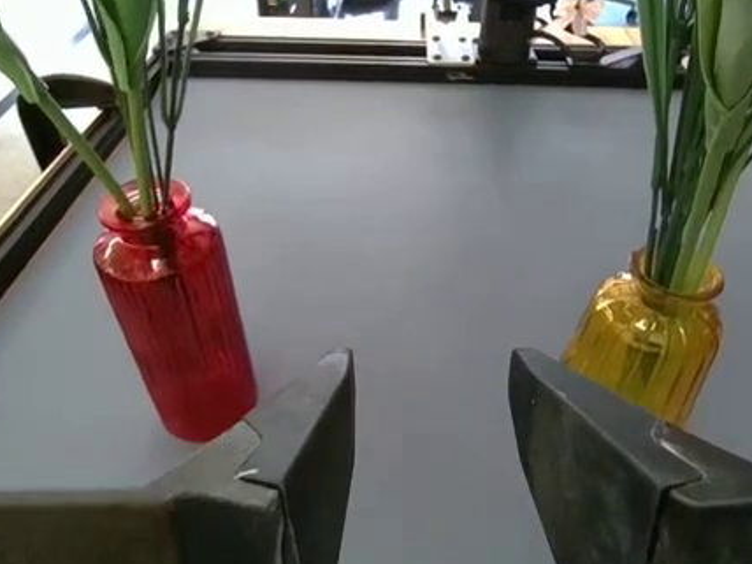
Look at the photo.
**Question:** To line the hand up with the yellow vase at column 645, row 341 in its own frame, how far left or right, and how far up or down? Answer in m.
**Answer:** It's 0.100 meters right and 0.050 meters down.

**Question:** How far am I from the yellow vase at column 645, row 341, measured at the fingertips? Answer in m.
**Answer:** I estimate 0.162 meters.

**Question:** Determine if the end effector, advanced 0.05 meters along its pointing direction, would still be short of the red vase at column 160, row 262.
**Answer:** yes

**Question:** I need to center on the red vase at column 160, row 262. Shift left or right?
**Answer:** Left, that's it.

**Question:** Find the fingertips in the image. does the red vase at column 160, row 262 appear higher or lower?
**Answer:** The red vase at column 160, row 262 is higher in the image.

